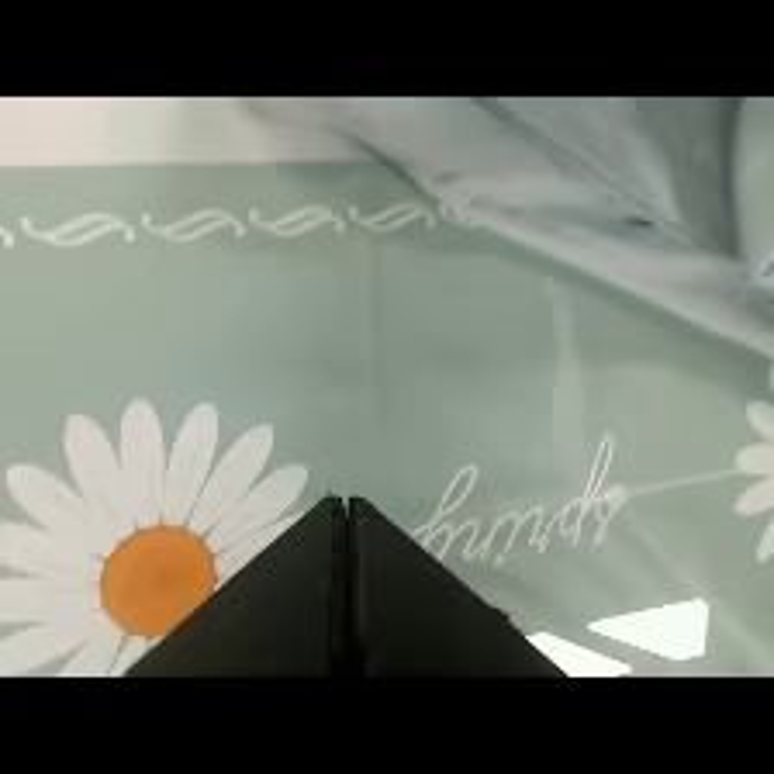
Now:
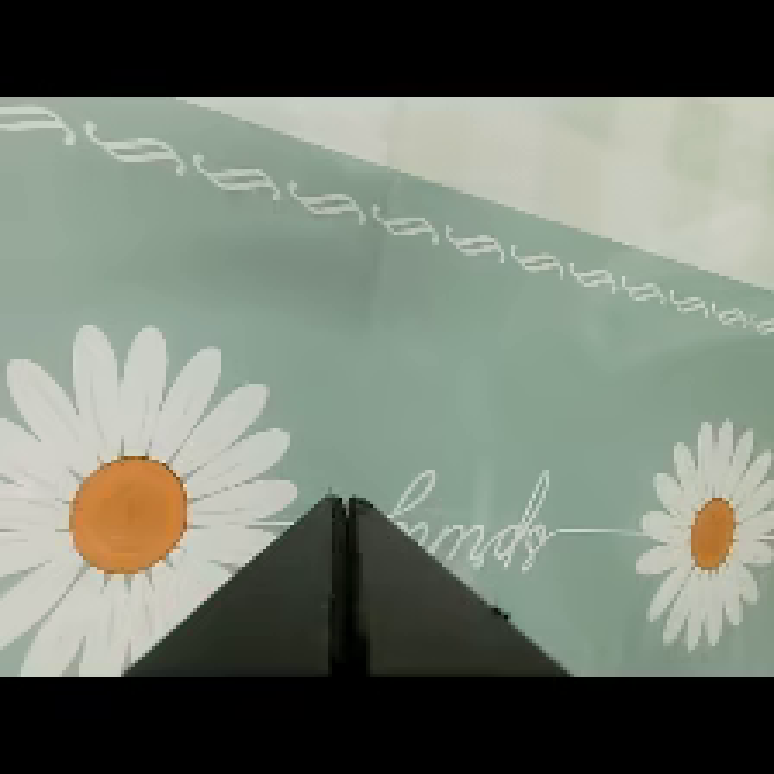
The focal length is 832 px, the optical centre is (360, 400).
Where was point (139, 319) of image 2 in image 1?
[122, 395]
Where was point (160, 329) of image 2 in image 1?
[147, 400]
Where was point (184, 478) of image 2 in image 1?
[204, 536]
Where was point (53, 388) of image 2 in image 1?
[53, 483]
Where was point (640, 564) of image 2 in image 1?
[742, 505]
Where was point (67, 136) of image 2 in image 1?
[5, 238]
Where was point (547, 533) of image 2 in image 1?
[620, 498]
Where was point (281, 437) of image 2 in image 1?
[297, 473]
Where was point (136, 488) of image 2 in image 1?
[158, 556]
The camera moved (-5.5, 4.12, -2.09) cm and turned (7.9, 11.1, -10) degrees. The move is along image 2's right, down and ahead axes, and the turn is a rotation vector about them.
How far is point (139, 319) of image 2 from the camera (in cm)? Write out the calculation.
In image 1: (122, 395)
Lens distortion: small
With the camera's turn undone = (122, 395) rotated by (-7.9, -11.1, 10) degrees = (-72, 454)
Parallax in x = -72 − 139 = -211 px
Pixels from centre = -72 − 360 = -432 px
Depth = (focal length × move right − pixels from centre × move ahead) ÷ parallax = (832 × (-5.5) − (-432) × (-2.09)) ÷ (-211) = (-4576 − 902.88) ÷ (-211) = -5478.88 ÷ (-211) = 26.0 cm
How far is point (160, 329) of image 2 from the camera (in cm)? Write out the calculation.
In image 1: (147, 400)
Lens distortion: small
With the camera's turn undone = (147, 400) rotated by (-7.9, -11.1, 10) degrees = (-44, 464)
Parallax in x = -44 − 160 = -204 px
Pixels from centre = -44 − 360 = -404 px
Depth = (focal length × move right − pixels from centre × move ahead) ÷ parallax = (832 × (-5.5) − (-404) × (-2.09)) ÷ (-204) = (-4576 − 844.36) ÷ (-204) = -5420.36 ÷ (-204) = 26.6 cm
